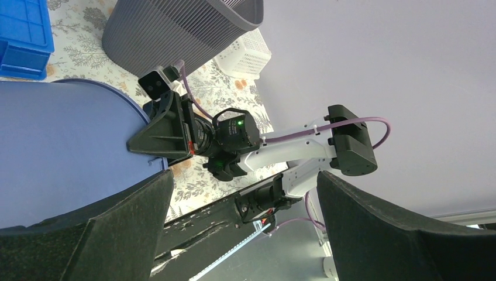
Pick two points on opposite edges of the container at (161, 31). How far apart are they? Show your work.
True size ≈ 29.4 cm
Edges: (102, 38), (236, 38)
Size in the image = 236 - 102 = 134 px
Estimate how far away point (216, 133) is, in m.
0.421
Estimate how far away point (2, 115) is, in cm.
20.3
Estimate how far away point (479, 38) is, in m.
0.665
